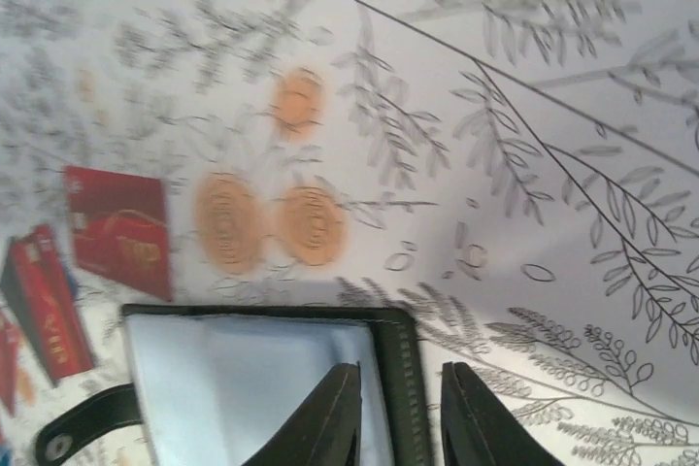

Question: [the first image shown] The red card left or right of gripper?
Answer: Left.

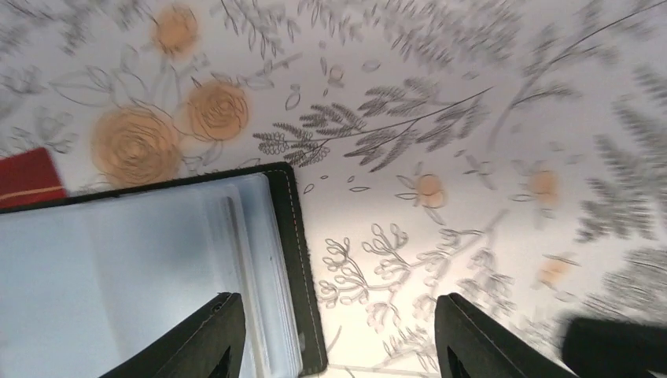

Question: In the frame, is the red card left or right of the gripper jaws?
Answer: Left.

